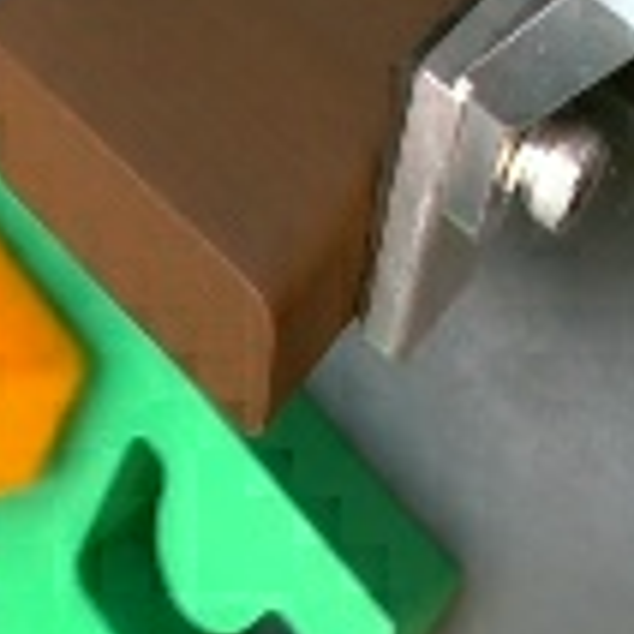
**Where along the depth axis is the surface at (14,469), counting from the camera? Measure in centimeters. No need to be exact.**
The depth of the surface at (14,469) is 23 cm.

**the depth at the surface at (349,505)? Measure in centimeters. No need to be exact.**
The estimated depth of the surface at (349,505) from the camera is 24 cm.

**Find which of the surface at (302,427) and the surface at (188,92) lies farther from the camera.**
When the surface at (302,427) and the surface at (188,92) are compared by camera distance, the farther is the surface at (302,427).

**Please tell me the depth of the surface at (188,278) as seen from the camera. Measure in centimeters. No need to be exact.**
The distance between the lens and the surface at (188,278) is 13 cm.

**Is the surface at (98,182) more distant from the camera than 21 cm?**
No.

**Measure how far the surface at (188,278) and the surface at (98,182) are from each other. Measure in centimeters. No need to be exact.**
The distance from the surface at (188,278) to the surface at (98,182) is 2 cm.

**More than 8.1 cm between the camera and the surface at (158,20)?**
Yes.

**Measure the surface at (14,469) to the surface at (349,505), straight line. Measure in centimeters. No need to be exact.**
As the crow flies, the surface at (14,469) to the surface at (349,505) is 8 cm.

